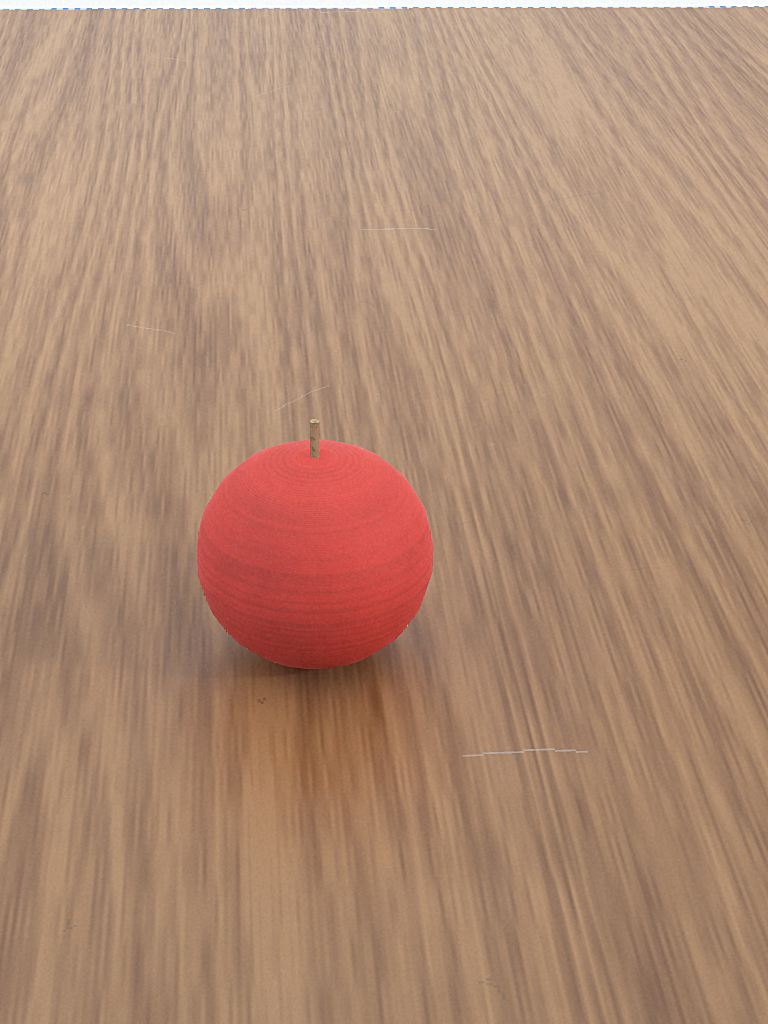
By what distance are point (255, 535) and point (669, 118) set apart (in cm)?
54.7

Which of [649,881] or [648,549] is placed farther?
[648,549]

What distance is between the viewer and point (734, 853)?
1.416 ft

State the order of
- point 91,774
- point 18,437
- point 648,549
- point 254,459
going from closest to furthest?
point 91,774 < point 254,459 < point 648,549 < point 18,437

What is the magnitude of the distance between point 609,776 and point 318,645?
8.0 centimetres

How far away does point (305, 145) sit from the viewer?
0.892m

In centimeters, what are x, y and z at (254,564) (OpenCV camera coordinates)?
(-3.2, 1.3, 46.5)

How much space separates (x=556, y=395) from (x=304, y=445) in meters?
0.184

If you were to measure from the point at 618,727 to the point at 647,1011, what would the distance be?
0.333ft

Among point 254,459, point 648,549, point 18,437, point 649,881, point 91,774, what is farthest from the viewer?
point 18,437

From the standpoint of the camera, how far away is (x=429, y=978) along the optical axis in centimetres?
39.4

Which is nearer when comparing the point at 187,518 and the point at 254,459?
the point at 254,459

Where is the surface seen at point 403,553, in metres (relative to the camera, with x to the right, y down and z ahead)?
(0.005, 0.011, 0.472)

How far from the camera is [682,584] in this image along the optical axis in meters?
0.538

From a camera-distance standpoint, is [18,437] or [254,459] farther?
[18,437]

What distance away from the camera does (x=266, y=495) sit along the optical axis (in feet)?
1.538

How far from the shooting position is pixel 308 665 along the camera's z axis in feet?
1.580

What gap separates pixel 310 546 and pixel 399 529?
0.025 m

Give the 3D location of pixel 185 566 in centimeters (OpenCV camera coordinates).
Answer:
(-5.8, 1.6, 54.2)

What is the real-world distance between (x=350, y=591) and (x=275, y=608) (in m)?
0.019

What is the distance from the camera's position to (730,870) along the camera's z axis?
16.78 inches

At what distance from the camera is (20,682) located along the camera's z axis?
0.489m

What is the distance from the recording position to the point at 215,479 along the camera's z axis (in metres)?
0.590
